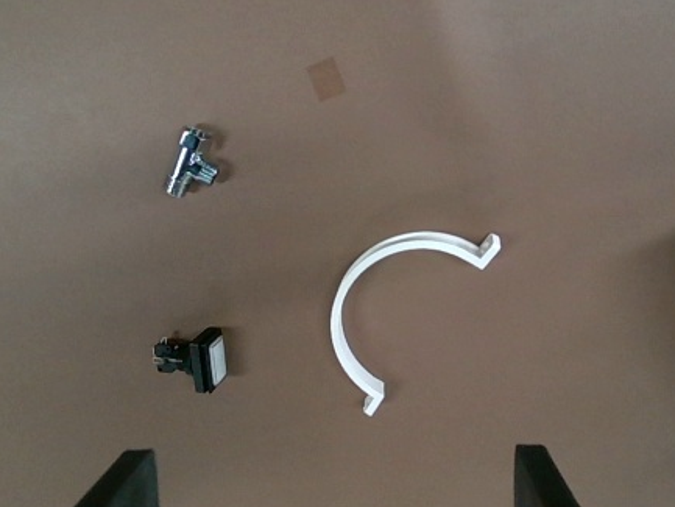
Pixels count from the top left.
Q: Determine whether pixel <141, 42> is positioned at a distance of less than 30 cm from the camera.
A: No
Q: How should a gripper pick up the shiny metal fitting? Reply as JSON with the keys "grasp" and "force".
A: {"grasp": "across the main tube, clear of the side branch", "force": "firm"}
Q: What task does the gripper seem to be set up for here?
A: It seems to be getting ready to pick up small parts spread out on a flat brown surface.
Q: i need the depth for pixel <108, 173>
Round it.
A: About 53 cm
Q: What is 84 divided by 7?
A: 12
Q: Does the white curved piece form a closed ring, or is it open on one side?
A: Open on one side
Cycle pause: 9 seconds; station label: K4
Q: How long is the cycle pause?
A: 9 seconds
